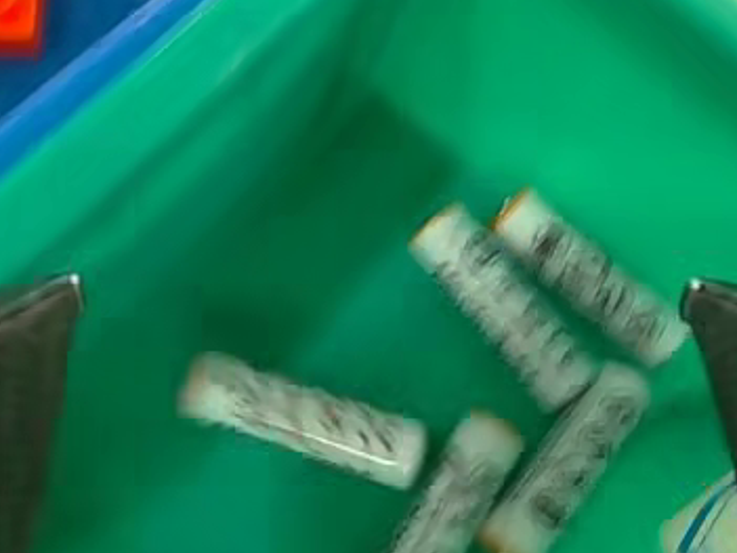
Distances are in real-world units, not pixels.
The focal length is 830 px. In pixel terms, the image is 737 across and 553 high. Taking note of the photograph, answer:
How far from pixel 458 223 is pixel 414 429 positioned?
5.0 centimetres

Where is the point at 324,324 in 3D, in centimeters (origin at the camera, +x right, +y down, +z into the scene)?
(-1.1, 1.1, 19.3)

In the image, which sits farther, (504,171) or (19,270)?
(504,171)

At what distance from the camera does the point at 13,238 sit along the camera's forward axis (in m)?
0.103

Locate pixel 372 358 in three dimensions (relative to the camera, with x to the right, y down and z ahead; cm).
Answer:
(0.0, 1.9, 19.5)

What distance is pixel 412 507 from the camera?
0.188 metres

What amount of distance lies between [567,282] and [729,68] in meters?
0.070

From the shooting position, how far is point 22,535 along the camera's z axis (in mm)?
73

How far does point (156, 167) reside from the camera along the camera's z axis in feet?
0.387

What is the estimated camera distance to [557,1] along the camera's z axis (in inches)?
6.17

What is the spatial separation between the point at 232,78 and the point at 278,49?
0.45 inches

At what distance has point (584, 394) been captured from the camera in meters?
0.201

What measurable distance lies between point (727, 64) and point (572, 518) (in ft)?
0.337

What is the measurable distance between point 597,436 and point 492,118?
76 mm

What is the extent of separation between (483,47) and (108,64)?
92 millimetres

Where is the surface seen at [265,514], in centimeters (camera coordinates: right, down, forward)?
(-2.2, 5.1, 17.9)

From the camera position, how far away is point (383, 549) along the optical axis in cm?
18.4

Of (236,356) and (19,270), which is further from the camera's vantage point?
(236,356)

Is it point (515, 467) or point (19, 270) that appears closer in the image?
point (19, 270)

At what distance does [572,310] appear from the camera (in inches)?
8.17

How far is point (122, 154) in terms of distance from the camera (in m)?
0.111
